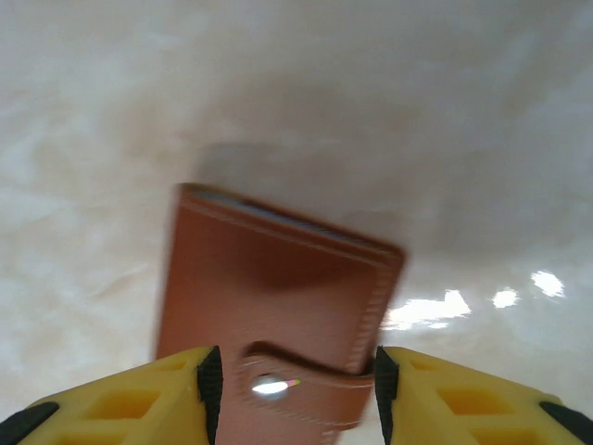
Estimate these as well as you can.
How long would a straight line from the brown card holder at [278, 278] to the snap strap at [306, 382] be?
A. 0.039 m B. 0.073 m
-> A. 0.039 m
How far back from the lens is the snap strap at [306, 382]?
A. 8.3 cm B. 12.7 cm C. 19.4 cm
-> B. 12.7 cm
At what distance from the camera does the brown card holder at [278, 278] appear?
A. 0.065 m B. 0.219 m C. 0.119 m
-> C. 0.119 m
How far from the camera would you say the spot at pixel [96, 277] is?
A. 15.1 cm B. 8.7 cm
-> A. 15.1 cm
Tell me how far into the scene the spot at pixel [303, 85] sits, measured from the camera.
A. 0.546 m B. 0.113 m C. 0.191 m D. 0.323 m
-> B. 0.113 m
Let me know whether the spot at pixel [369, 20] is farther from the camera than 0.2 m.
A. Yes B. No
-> B. No
